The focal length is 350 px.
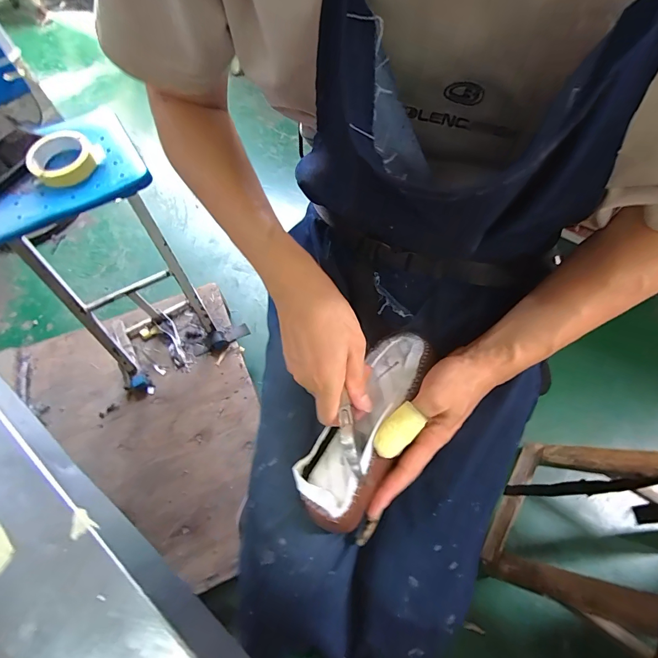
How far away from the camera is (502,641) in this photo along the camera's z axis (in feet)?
2.598

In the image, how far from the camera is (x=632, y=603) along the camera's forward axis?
1.684 ft

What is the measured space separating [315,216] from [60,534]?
392mm

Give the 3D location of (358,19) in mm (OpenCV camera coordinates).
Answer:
(15, -161, 184)

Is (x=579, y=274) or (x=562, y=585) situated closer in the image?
(x=579, y=274)

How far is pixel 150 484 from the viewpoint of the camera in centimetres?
82.0

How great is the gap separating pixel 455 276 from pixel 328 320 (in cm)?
16.4

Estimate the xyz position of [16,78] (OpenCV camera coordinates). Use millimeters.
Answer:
(-1312, -1052, 1486)

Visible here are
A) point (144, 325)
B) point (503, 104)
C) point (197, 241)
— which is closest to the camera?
point (503, 104)

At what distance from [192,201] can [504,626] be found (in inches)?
65.00

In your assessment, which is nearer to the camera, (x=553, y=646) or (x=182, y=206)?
(x=553, y=646)

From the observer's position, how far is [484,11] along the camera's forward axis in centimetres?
19.2

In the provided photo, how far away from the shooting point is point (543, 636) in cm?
77.1

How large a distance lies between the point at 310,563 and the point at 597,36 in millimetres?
440

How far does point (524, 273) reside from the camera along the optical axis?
37.3 cm

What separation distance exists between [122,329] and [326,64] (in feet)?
3.193

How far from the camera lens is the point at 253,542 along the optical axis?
369mm

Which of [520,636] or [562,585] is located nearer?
[562,585]

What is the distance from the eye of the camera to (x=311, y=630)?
343mm

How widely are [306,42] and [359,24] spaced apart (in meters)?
0.063

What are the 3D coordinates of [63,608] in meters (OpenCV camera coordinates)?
(-0.177, 0.186, 0.235)

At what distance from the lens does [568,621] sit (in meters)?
0.763

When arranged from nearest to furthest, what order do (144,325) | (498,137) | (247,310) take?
1. (498,137)
2. (144,325)
3. (247,310)
